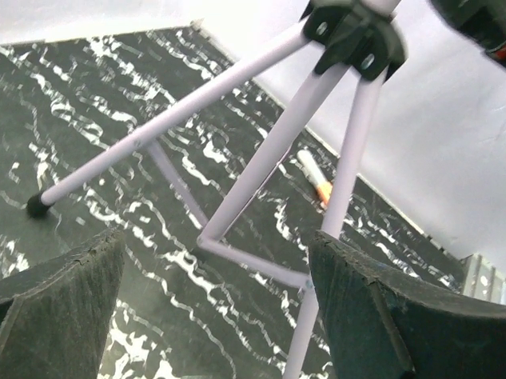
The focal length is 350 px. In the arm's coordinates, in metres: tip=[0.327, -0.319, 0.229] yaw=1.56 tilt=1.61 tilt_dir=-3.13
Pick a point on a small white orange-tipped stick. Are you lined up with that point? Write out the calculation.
Small white orange-tipped stick: at (316, 176)
Spot straight below the gripper: (119, 368)
Gap right in the picture ~ 0.249 m
Gap up in the picture ~ 0.311 m
Picture right, in the arm's axes = (cos(yaw), sin(yaw)) = (cos(1.56), sin(1.56)) = (0.011, 1.000)
Picture up, in the arm's axes = (-sin(yaw), cos(yaw)) = (-1.000, 0.011)
Move = gap right * picture right + gap up * picture up = 0.249 * (0.011, 1.000) + 0.311 * (-1.000, 0.011) = (-0.308, 0.252) m
Target = tip + move = (0.327, -0.319) + (-0.308, 0.252) = (0.019, -0.067) m
Length of the move = sqrt((-0.308)**2 + 0.252**2) = 0.398 m
Lined up (within 0.02 m)? 0.398 >= 0.02, so no
